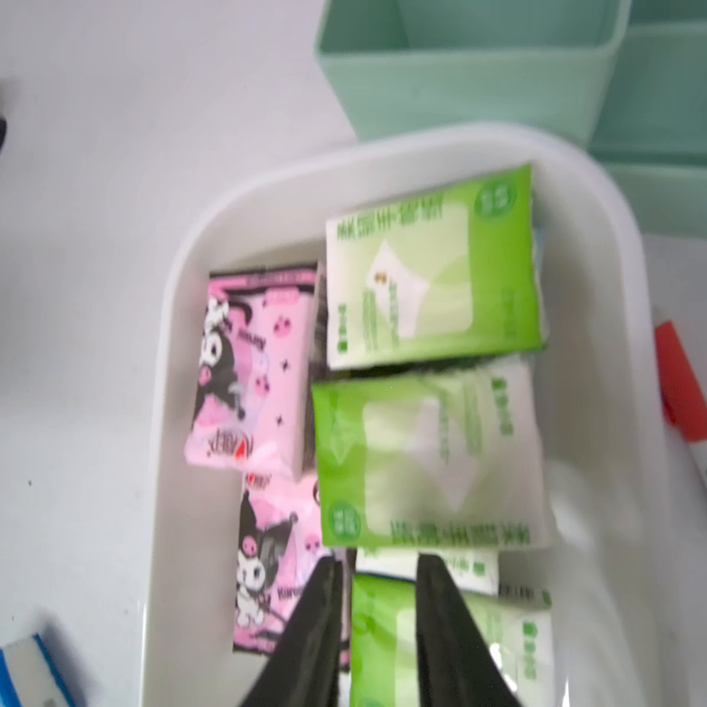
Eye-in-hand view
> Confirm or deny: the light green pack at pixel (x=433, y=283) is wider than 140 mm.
no
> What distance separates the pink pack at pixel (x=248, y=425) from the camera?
~140 mm
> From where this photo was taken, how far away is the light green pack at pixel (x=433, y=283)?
~124 mm
